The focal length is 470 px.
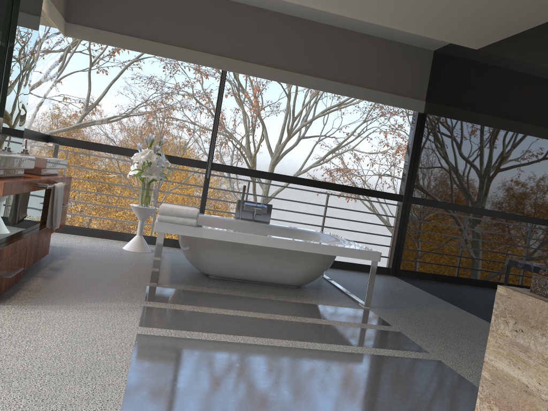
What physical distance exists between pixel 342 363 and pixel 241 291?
1487mm

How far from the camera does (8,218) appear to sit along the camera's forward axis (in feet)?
9.77

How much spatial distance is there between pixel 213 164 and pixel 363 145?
3.32 meters

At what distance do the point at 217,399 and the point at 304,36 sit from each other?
15.7 feet

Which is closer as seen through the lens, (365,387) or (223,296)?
(365,387)

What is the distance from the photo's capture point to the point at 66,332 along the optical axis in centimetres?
248

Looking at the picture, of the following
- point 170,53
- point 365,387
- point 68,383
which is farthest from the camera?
point 170,53

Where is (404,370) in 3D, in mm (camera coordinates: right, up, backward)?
(754, -983, -2746)

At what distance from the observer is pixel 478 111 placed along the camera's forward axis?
506cm

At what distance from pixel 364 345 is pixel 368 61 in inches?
158

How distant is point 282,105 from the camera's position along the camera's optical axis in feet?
25.4

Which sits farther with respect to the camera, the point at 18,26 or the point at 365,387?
the point at 18,26

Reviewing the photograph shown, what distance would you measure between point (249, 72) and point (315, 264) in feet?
8.54

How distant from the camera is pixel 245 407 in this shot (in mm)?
1985

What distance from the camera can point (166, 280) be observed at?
399 cm

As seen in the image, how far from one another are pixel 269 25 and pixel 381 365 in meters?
4.31

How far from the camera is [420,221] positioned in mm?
5850

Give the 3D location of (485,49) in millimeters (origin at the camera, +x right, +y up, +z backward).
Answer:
(2276, 1627, -5103)

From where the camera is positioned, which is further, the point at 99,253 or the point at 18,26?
the point at 99,253

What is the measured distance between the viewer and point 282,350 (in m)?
2.75

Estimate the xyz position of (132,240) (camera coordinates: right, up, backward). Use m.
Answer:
(-1.51, -0.43, -5.09)

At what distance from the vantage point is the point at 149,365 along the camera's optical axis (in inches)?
88.3

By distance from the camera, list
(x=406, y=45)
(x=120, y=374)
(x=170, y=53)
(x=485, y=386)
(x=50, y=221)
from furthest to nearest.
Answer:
(x=406, y=45)
(x=170, y=53)
(x=50, y=221)
(x=120, y=374)
(x=485, y=386)
